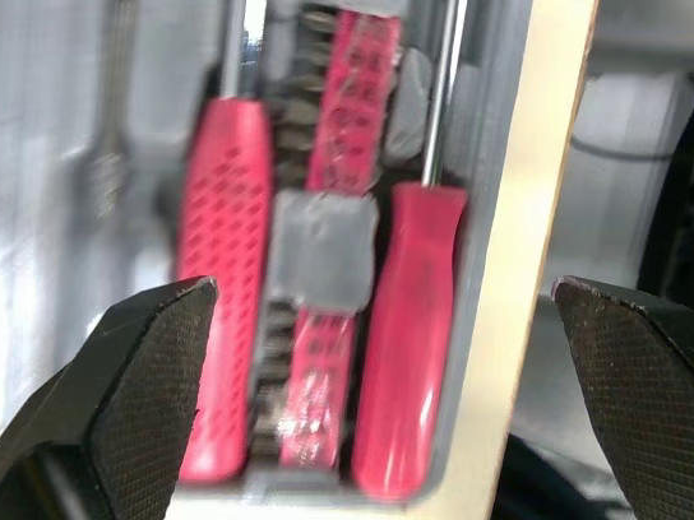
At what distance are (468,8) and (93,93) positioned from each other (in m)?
0.102

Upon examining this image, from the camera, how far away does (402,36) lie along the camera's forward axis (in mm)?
134

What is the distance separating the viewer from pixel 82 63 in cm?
11.5

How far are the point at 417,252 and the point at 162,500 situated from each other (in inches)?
3.43

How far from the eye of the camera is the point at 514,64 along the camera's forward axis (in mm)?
138

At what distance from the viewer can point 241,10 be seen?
0.124 meters

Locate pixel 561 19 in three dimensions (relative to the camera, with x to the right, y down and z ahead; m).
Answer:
(0.070, -0.078, 0.160)

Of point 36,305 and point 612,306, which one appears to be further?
point 36,305

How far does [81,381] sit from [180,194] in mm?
78

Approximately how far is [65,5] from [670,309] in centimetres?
13.5

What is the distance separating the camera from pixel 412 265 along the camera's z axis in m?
0.137

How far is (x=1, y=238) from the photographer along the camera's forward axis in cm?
11.4

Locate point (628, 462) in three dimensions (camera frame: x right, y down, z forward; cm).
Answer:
(4.4, 3.1, 7.8)

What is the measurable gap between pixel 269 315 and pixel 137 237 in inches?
1.61

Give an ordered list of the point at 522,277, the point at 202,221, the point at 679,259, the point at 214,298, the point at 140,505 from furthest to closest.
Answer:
the point at 679,259
the point at 522,277
the point at 202,221
the point at 214,298
the point at 140,505

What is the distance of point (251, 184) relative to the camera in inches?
5.00

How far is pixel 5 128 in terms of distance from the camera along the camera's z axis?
0.111 meters

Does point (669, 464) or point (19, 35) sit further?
point (19, 35)

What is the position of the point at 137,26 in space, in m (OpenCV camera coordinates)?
(-0.050, -0.056, 0.118)

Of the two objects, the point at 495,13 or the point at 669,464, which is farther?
the point at 495,13

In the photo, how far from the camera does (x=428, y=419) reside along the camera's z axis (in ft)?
0.465

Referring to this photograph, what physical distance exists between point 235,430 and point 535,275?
111mm

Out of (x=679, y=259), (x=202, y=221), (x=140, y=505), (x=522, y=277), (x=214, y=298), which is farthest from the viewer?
(x=679, y=259)
